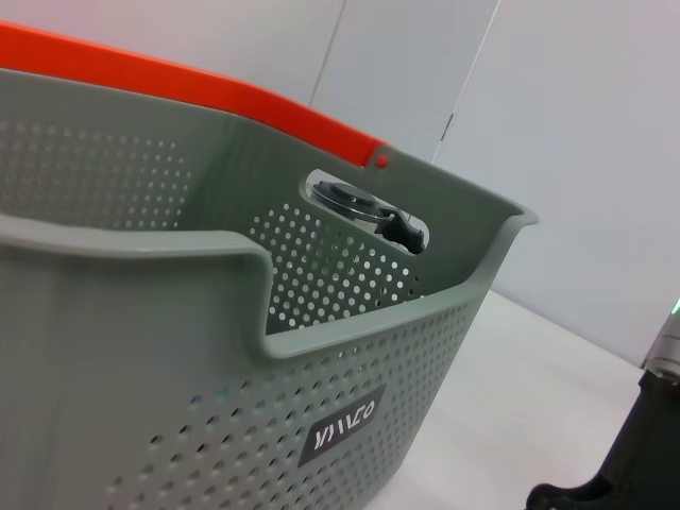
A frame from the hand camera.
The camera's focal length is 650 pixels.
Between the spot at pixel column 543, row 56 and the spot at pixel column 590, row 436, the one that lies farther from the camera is the spot at pixel column 543, row 56.
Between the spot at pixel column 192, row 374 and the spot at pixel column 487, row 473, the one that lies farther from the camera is the spot at pixel column 487, row 473.
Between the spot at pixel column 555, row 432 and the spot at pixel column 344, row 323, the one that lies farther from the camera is the spot at pixel column 555, row 432.
